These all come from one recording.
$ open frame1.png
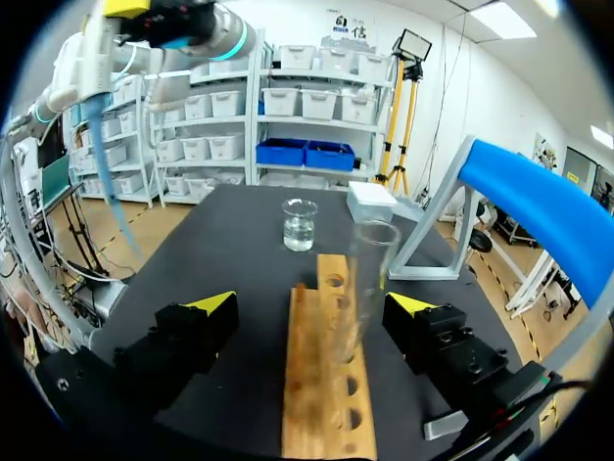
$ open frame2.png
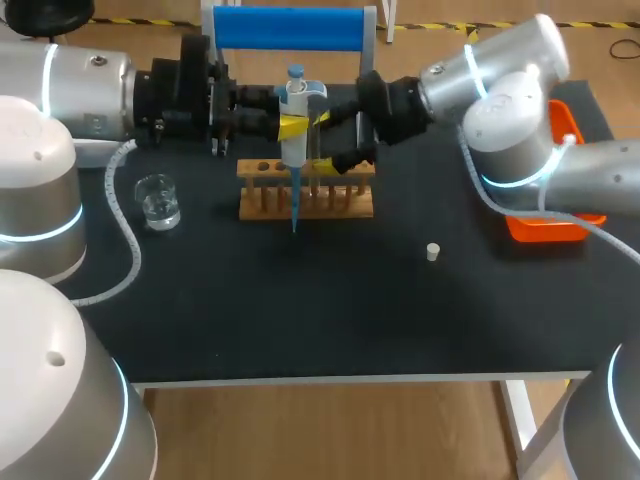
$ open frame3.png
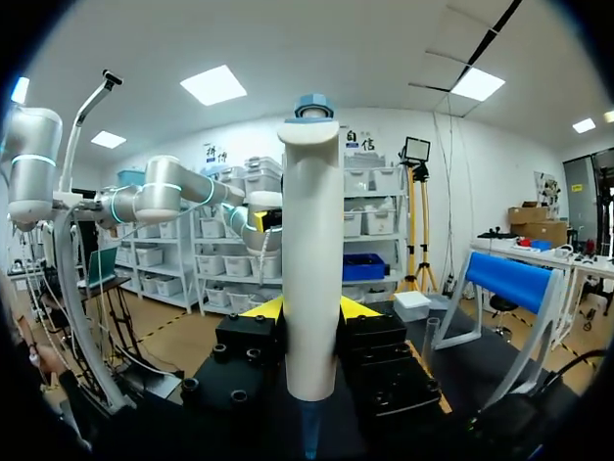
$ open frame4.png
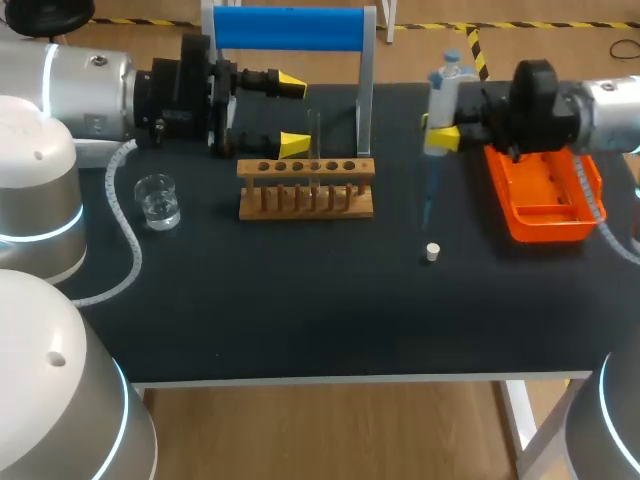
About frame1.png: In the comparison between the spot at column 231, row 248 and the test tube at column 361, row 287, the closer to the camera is the test tube at column 361, row 287.
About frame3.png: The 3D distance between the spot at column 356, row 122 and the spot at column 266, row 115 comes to 124.5 centimeters.
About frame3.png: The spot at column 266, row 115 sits 252.9 centimeters from the camera.
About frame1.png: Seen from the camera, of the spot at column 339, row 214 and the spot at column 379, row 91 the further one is the spot at column 379, row 91.
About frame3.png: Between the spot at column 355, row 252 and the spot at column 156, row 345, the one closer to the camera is the spot at column 156, row 345.
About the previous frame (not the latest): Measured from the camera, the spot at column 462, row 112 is 201.1 centimeters away.
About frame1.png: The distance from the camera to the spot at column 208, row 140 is 170.2 centimeters.
